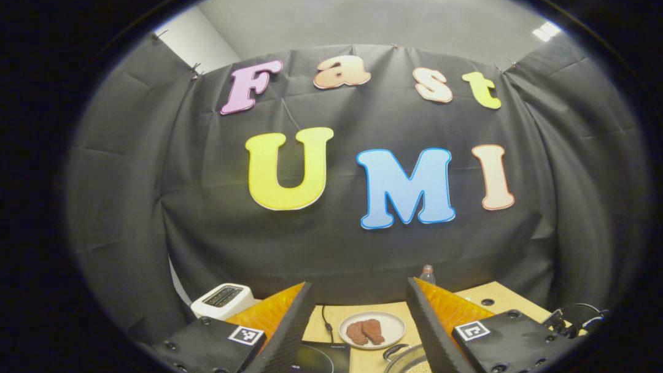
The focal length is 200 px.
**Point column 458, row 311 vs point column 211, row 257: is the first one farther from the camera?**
Nope

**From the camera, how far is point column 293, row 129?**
77.2 cm

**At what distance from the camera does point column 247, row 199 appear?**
72.1 cm

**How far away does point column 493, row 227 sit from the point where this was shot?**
60.4 cm

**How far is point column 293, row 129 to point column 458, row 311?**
81.6 cm

